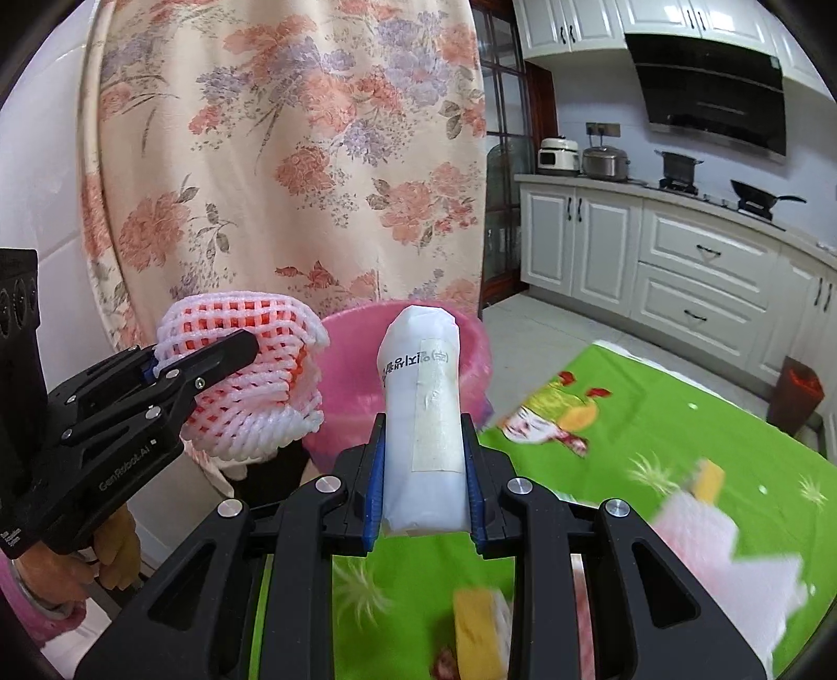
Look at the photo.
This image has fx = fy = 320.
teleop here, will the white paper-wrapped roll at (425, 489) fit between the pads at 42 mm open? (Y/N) Y.
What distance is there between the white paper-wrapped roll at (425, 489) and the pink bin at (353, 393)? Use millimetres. 414 mm.
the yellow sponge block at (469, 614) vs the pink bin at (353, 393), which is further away The pink bin.
